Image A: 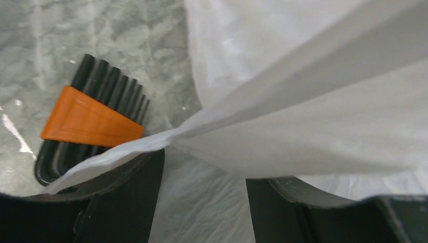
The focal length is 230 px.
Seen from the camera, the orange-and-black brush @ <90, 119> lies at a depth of thirteen centimetres.
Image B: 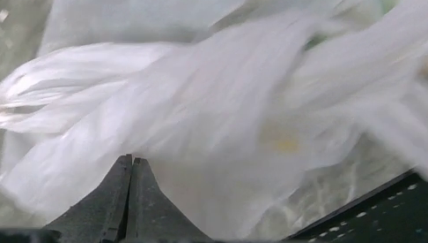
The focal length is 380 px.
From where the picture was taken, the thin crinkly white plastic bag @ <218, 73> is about fourteen centimetres away.
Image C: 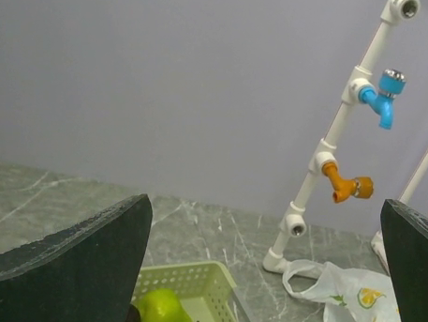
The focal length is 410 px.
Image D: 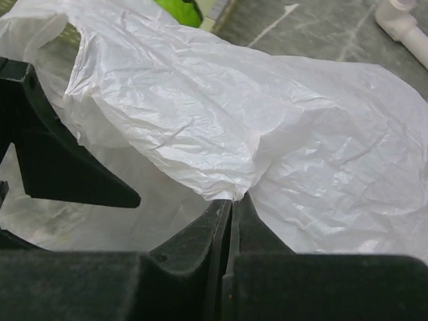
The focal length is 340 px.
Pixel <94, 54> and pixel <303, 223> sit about thirteen centimetres from each other.
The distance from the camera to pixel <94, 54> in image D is seventeen centimetres.
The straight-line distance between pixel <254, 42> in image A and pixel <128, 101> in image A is ten centimetres.
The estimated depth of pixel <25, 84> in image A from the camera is twelve centimetres.
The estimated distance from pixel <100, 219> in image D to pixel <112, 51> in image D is twenty-three centimetres.
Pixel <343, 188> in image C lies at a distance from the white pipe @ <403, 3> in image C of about thirty-one centimetres.
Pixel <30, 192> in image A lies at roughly twelve centimetres from the camera.
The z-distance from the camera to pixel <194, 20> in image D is thirty-four centimetres.
